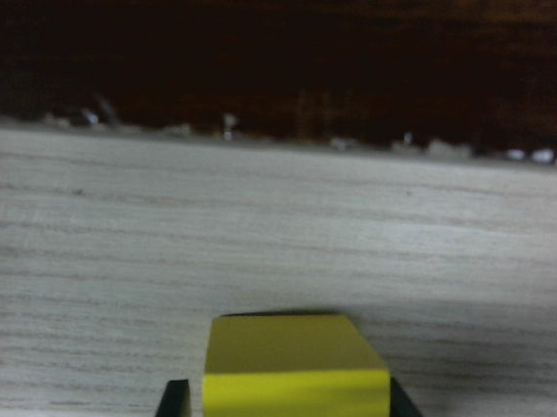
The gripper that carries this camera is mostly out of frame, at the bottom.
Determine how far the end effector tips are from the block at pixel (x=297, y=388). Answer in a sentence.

Measured at the fingertips, my distance to the block at pixel (x=297, y=388) is 2.3 in.

